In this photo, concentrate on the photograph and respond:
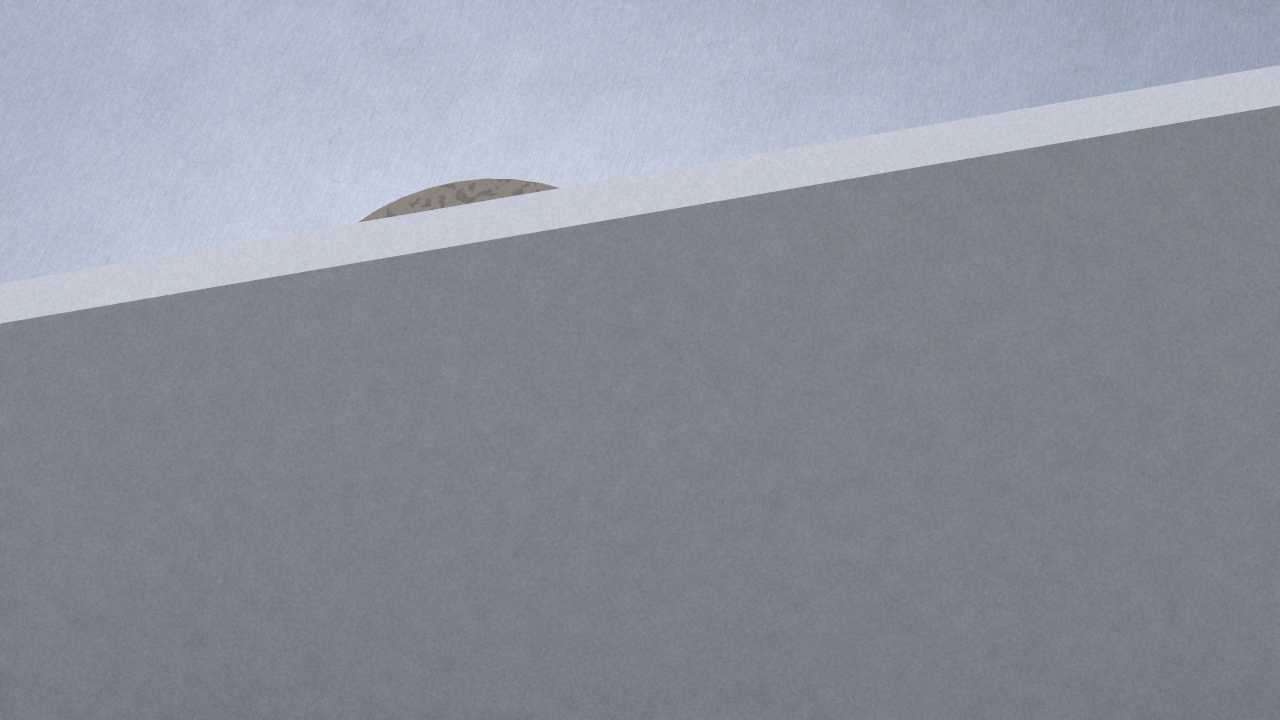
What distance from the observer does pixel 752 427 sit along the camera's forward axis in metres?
0.460

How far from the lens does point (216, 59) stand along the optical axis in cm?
218.6

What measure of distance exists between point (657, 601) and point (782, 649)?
0.027 metres

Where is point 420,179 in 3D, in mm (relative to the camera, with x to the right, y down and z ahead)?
(-159, -131, 2054)

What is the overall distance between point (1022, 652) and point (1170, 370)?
7.2 cm

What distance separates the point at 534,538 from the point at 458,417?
0.106 ft

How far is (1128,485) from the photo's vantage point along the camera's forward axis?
1.572ft

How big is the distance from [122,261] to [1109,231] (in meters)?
1.660

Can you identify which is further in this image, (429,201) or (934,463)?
(429,201)

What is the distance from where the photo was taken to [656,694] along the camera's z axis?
1.661ft

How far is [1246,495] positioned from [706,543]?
0.305 feet

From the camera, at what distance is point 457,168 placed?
6.747 ft

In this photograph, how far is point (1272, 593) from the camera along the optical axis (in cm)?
50.3

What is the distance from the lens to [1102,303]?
448 mm

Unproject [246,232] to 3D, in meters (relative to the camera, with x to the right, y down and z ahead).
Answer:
(-0.284, -0.092, 2.039)

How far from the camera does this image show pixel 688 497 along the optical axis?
470mm

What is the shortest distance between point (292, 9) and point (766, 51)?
387 millimetres

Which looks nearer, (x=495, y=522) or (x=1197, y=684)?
(x=495, y=522)

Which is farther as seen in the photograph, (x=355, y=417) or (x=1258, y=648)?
(x=1258, y=648)

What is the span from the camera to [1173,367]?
460 mm

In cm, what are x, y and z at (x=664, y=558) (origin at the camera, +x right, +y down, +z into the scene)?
(0.4, 3.4, 48.1)
